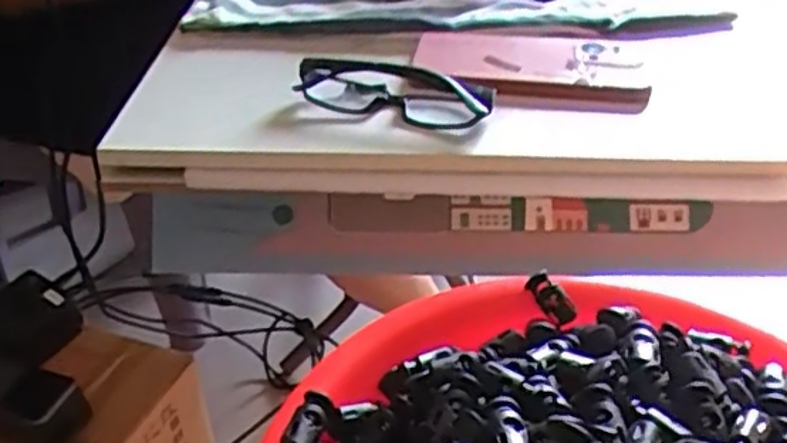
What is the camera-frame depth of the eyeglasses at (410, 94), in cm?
56.3
